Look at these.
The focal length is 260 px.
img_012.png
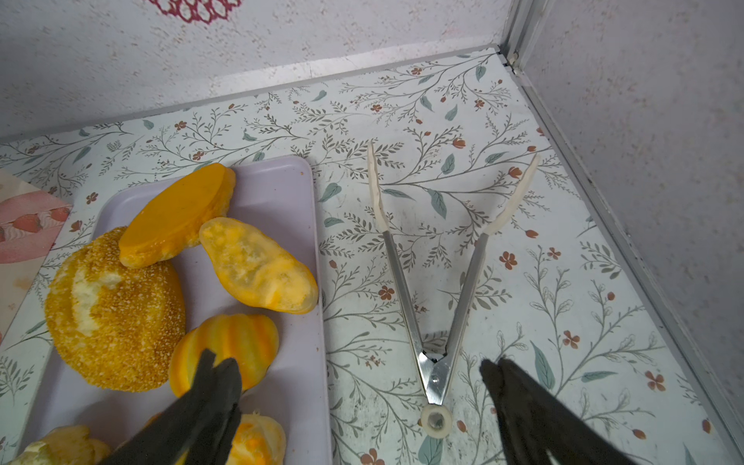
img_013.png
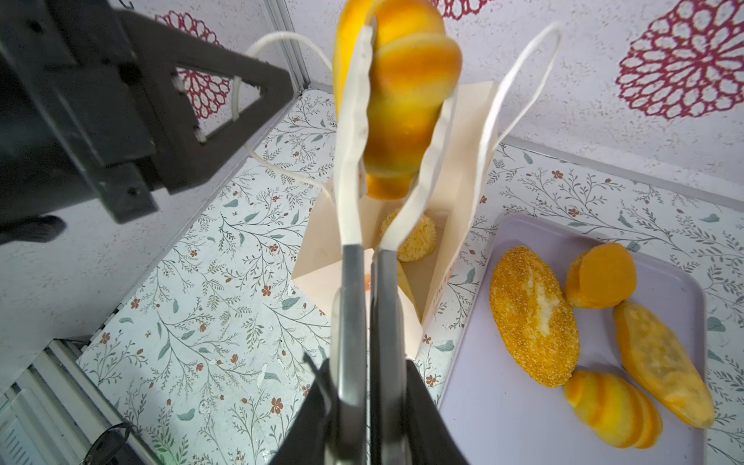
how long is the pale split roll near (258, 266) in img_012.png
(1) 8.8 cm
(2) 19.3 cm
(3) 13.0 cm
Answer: (3)
